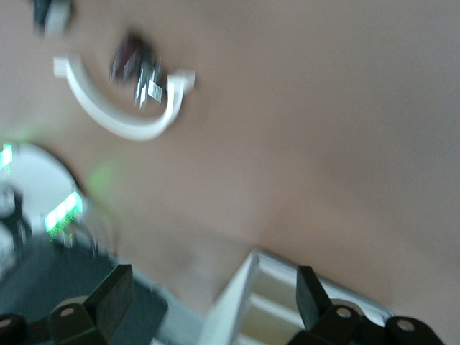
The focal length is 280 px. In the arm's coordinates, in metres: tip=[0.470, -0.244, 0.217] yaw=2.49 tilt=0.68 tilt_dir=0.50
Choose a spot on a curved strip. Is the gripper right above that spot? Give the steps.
Curved strip: pixel (128, 128)
Spot straight below the gripper: (282, 111)
Offset right in the picture ≈ -0.214 m
Offset up in the picture ≈ -0.050 m
Picture right, in the arm's axes = (cos(yaw), sin(yaw)) = (cos(2.49), sin(2.49)) = (-0.795, 0.606)
Picture up, in the arm's axes = (-sin(yaw), cos(yaw)) = (-0.606, -0.795)
Move = offset right × picture right + offset up × picture up = -0.214 × (-0.795, 0.606) + (-0.050) × (-0.606, -0.795) = (0.200, -0.090) m
Target = tip + move = (0.470, -0.244) + (0.200, -0.090) = (0.670, -0.334) m
Length of the move = √(0.200² + (-0.090)²) = 0.219 m
Lined up (within 0.02 m)? 0.219 ≥ 0.02, so no
